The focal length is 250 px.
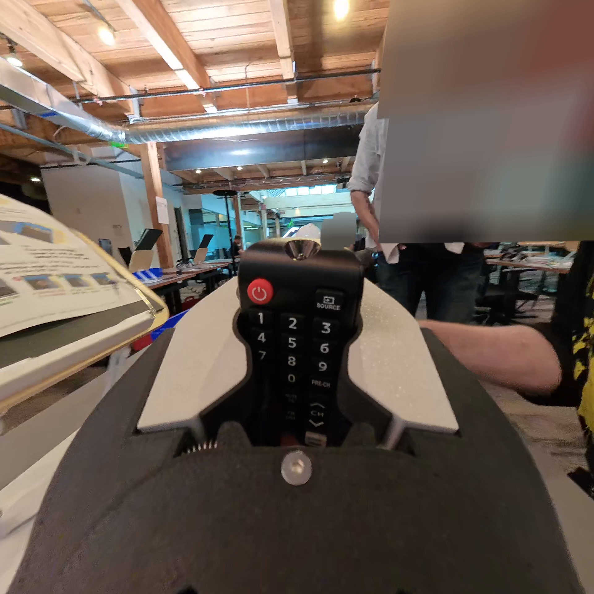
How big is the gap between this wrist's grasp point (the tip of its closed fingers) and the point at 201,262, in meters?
4.024

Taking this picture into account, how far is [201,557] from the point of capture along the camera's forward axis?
3.9cm

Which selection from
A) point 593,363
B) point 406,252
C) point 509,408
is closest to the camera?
point 593,363

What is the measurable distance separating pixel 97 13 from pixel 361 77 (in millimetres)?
3118

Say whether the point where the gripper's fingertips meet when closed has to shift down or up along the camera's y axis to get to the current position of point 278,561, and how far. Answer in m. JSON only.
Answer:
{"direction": "down", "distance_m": 0.051}

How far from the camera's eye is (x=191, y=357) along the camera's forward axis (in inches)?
3.06

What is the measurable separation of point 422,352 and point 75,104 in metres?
4.776

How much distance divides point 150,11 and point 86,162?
3320 mm

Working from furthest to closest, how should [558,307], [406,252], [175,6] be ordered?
[175,6] → [406,252] → [558,307]

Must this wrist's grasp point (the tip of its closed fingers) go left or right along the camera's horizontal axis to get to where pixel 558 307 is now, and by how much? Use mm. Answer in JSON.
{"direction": "right", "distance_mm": 360}

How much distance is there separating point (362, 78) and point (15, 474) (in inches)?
190.47

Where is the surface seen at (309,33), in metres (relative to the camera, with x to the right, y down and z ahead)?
(0.152, -3.109, 2.945)

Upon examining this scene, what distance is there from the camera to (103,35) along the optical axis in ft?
8.570

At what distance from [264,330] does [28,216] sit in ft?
1.547

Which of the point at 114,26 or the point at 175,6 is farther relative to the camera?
the point at 114,26

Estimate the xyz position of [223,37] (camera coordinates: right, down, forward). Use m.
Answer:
(-0.870, -3.068, 2.951)

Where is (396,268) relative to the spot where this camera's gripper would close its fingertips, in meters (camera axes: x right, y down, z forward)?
(0.391, -0.102, 0.835)

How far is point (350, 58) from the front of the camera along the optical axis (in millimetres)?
3374

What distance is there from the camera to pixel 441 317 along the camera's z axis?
38.67 inches

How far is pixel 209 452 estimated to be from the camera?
5.2cm

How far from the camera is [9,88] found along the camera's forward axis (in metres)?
2.421

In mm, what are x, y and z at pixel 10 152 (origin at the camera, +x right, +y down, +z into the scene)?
(-5628, -2834, 4903)

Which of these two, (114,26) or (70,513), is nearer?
(70,513)

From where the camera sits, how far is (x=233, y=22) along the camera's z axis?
108.73 inches

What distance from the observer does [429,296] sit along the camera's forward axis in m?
1.018

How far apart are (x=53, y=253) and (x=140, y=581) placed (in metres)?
0.423
